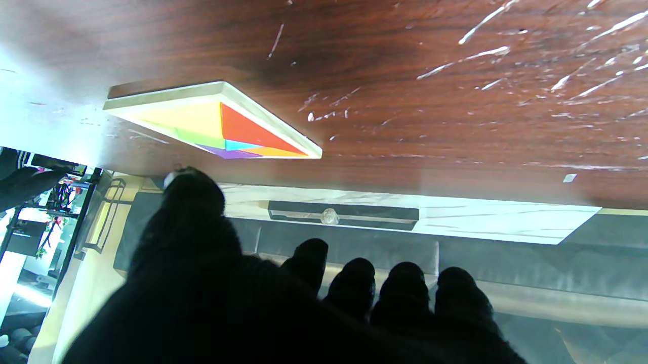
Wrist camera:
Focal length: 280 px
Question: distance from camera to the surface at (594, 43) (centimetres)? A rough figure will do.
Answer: 12 centimetres.

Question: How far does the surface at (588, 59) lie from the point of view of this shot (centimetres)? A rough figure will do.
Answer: Somewhere near 13 centimetres.

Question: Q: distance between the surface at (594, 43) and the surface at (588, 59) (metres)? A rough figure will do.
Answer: About 0.01 metres.

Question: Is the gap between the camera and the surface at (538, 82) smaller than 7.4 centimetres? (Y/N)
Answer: N

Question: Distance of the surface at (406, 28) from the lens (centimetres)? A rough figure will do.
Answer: It's roughly 13 centimetres from the lens.

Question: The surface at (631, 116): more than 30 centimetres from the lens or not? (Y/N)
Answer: N

